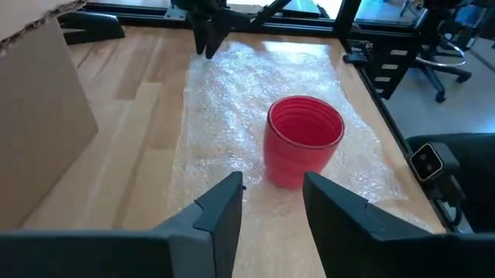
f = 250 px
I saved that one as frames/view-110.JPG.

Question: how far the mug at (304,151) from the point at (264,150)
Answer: About 6.6 cm.

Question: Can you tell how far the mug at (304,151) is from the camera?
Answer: About 26.6 cm.

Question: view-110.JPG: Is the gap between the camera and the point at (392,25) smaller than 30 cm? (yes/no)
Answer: No.

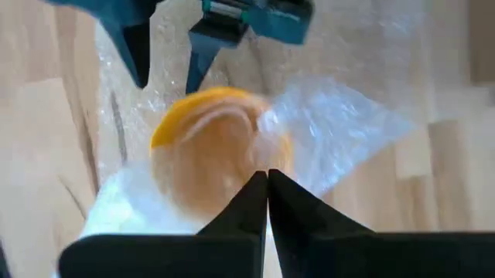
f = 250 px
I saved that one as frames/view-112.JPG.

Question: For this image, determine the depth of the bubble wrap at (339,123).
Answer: About 25.7 cm.

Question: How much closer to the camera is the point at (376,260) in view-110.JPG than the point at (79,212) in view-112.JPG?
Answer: 18.9 cm.

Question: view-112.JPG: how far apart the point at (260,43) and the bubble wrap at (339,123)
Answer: About 11.4 cm.

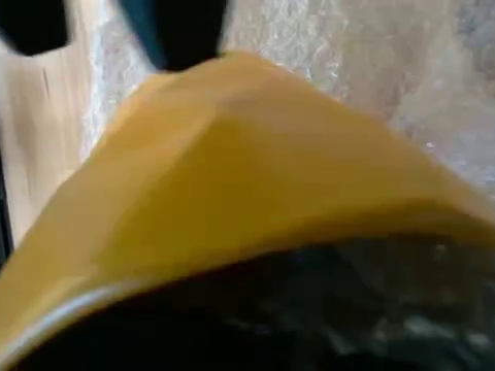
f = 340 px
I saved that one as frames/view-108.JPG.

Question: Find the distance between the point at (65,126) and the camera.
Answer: About 20.4 cm.

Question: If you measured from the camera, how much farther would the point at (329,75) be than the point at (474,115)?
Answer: About 2.3 cm.

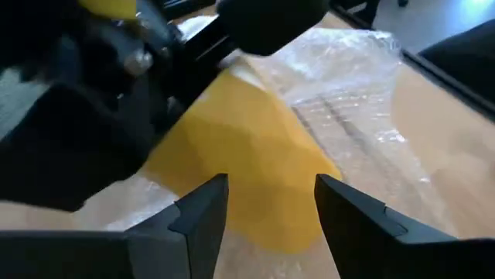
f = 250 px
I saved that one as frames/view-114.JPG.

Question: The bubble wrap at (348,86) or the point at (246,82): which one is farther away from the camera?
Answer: The bubble wrap at (348,86).

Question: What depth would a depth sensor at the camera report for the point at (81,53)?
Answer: About 7.1 cm.

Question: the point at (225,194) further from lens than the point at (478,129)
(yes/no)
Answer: No.

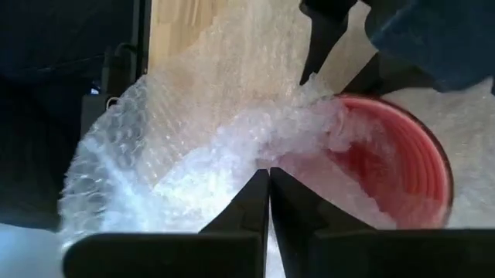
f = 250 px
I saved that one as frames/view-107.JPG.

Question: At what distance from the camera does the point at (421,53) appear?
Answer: About 8.5 cm.

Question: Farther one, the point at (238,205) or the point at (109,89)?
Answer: The point at (109,89).

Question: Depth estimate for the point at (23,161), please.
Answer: About 46.7 cm.

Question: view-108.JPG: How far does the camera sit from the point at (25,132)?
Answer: About 22.1 cm.

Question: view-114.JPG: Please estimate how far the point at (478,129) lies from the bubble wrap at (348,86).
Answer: About 11.6 cm.

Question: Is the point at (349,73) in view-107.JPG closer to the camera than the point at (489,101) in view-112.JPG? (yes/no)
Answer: Yes.

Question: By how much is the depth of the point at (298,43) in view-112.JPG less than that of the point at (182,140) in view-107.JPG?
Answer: 10.0 cm.

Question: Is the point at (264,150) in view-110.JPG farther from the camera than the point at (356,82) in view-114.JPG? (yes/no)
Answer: Yes.

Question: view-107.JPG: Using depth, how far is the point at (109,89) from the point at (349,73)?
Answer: About 20.4 cm.

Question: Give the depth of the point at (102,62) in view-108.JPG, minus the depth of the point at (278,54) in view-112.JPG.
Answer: -5.6 cm.

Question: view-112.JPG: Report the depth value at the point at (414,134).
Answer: About 26.4 cm.

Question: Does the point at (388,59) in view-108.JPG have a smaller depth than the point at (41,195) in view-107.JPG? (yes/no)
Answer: Yes.

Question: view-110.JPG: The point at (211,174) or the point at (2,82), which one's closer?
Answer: The point at (2,82).

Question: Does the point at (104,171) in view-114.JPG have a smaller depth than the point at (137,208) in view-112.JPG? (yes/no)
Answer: Yes.

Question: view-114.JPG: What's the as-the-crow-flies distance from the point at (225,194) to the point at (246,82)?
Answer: About 6.1 cm.

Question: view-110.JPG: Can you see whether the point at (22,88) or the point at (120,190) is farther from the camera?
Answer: The point at (120,190).

